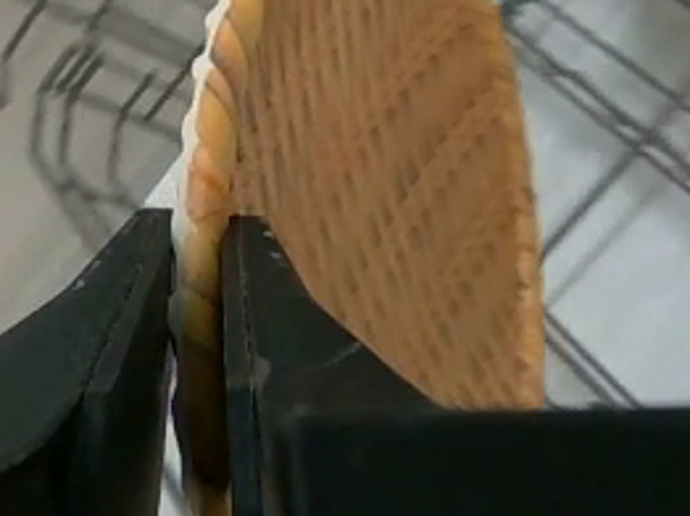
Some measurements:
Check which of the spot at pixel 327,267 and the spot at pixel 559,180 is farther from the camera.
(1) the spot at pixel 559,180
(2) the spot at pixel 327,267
1
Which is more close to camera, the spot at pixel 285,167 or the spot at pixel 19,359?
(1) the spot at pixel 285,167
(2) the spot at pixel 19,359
2
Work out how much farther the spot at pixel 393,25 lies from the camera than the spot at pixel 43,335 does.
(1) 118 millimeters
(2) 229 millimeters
1
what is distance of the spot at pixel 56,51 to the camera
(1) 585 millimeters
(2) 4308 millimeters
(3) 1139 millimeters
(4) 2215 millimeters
1
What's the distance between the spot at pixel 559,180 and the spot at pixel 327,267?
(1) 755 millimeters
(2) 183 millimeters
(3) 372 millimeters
3
